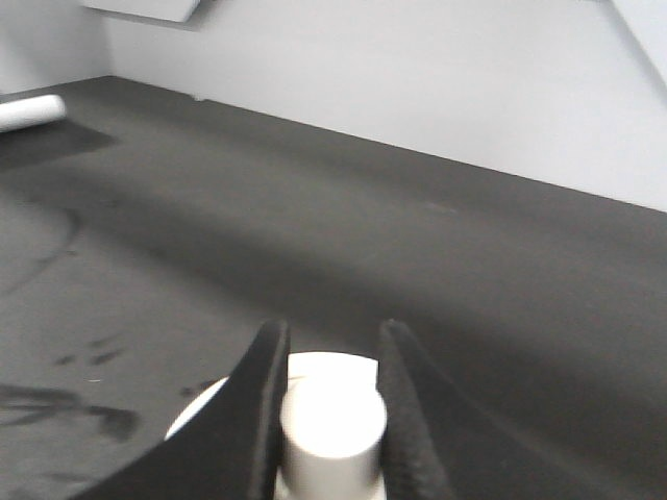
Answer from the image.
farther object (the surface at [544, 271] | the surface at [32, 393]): the surface at [544, 271]
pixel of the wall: [418, 73]
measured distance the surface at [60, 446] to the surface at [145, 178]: 39.0 centimeters
